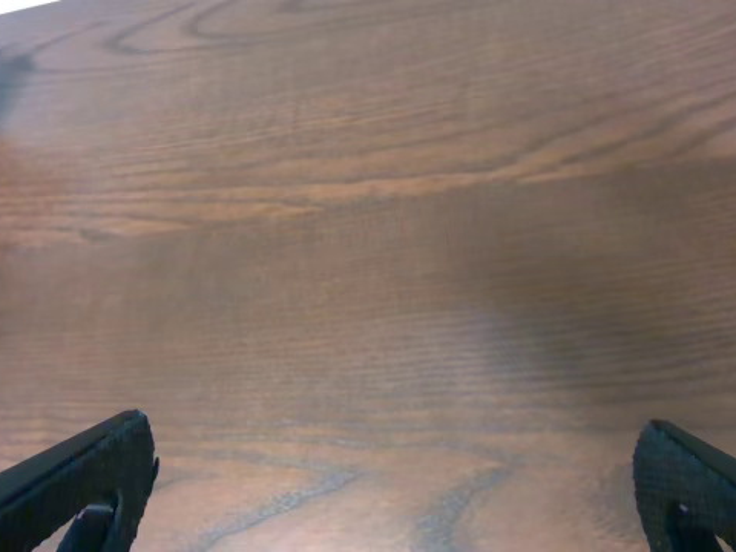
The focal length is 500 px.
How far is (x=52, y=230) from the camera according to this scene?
16.64 inches

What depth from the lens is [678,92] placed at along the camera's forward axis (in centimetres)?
33.0

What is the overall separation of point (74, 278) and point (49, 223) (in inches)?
2.76

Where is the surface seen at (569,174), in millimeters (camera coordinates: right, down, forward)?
(135, -68, 324)

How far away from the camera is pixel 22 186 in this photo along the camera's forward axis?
458 mm

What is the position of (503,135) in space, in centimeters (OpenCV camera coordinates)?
(9.7, -10.0, 35.1)

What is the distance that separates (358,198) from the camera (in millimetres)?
359

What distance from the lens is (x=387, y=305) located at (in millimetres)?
316

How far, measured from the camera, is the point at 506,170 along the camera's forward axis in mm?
337

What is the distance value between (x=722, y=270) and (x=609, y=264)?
0.061 metres

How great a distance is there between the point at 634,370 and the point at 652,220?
0.097 meters

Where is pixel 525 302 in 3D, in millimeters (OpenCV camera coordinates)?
(94, 16, 294)

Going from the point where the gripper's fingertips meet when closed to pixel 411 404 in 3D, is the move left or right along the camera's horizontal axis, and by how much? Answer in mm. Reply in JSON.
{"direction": "right", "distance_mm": 21}

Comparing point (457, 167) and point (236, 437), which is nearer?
point (236, 437)

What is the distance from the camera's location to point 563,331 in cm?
28.1

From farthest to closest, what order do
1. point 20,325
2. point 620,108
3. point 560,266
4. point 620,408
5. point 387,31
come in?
point 387,31
point 20,325
point 620,108
point 560,266
point 620,408

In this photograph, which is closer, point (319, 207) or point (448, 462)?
point (448, 462)

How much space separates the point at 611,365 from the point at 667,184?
0.126 m

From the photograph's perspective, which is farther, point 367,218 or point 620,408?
point 367,218

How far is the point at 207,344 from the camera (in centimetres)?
33.7

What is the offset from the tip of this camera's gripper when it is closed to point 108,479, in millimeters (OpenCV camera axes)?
(-46, -1, -12)

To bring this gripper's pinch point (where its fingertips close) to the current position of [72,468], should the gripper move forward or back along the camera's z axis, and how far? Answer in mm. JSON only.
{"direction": "back", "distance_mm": 19}

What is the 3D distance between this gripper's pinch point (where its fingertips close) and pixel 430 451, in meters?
0.190

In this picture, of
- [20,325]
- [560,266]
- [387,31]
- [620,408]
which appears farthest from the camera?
[387,31]

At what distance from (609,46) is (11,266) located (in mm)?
504

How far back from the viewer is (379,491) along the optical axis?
270 mm

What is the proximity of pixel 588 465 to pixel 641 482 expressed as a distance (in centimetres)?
18.1
